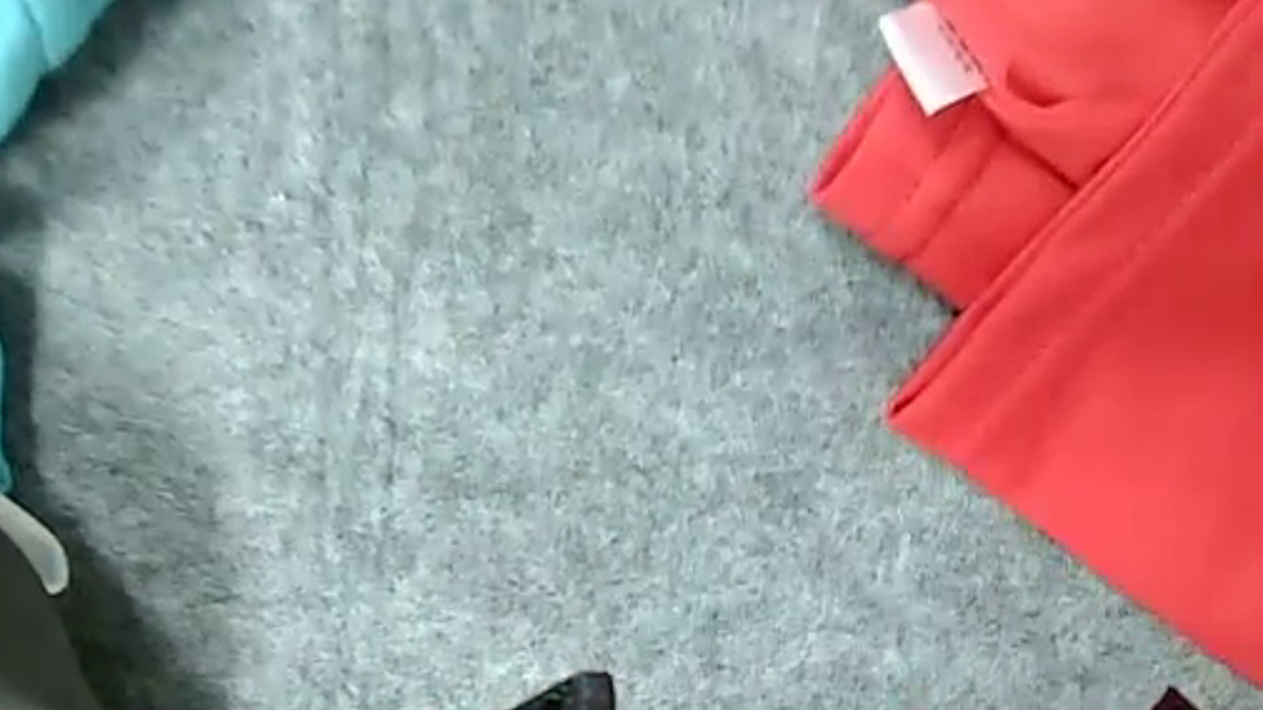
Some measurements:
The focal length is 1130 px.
After the wrist spins the camera 360 degrees about its viewing axis, where does the white tag near 934,56 appear, right or left?
a) left
b) right

b)

Say someone nudges the white tag near 934,56 straight toward the middle of the picture. Would it slide right or left?
a) left
b) right

a)

